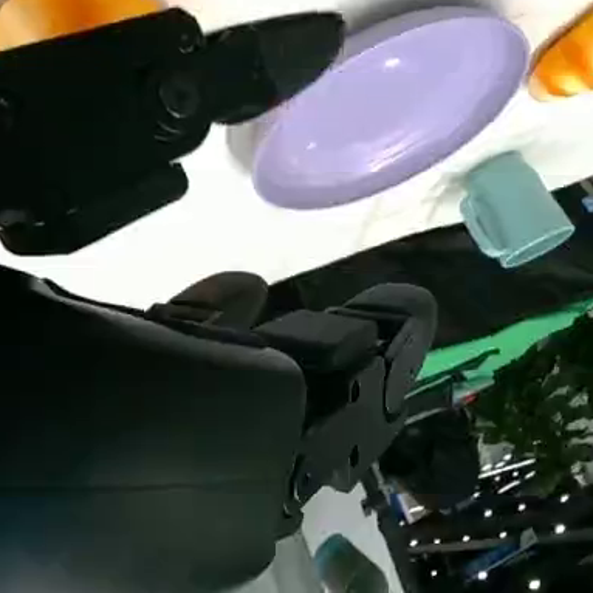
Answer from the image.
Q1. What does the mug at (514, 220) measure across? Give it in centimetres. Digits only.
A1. 8.5

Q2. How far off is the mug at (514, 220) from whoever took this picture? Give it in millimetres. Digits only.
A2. 573

